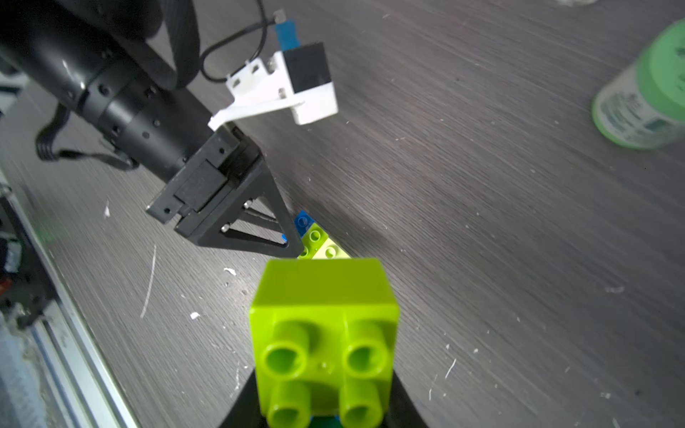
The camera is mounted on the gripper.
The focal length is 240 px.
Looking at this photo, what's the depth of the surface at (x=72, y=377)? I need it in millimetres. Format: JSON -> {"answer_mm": 283}
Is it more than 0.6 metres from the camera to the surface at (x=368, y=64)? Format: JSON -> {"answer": false}
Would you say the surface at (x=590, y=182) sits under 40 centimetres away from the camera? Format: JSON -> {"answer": true}
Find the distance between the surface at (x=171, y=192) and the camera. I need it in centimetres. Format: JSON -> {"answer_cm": 13.1}
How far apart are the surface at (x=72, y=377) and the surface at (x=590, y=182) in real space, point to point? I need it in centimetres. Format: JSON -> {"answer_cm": 56.6}
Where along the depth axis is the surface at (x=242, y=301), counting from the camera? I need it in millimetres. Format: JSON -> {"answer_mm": 254}
